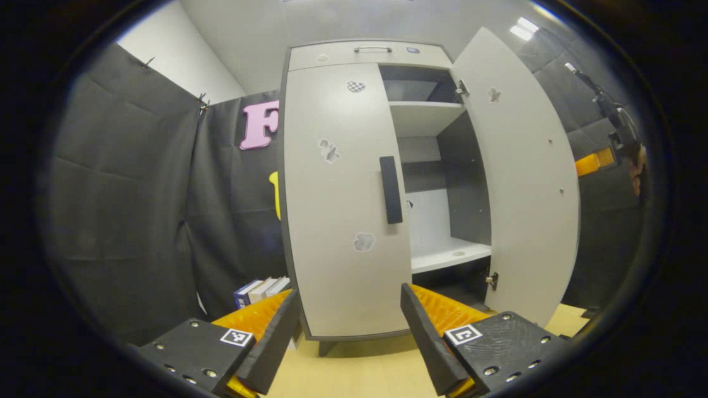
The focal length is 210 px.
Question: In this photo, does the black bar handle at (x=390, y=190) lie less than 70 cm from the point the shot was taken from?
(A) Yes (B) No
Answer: A

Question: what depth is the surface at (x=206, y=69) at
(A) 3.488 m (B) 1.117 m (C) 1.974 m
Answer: B

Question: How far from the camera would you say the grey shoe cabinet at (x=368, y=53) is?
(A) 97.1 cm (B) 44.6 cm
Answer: B

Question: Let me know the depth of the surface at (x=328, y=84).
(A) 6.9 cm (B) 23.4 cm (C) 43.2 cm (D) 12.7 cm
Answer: C

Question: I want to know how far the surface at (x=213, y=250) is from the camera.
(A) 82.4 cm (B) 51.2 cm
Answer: A

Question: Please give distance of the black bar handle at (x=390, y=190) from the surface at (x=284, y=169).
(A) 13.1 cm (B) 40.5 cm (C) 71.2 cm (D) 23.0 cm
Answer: D

